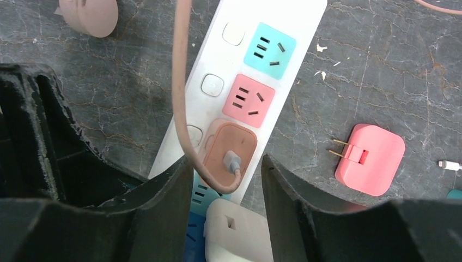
What distance along the pointing axis separates the jaws from the power strip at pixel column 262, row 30? Report lengths in m.
Approximately 0.092 metres.
The power strip, left or right of the fingertips, and how much? Report lengths in m.
Maybe 0.026 metres right.
sideways offset the orange charger vs gripper
Report lengths in m.
0.139 metres right to line up with the orange charger.
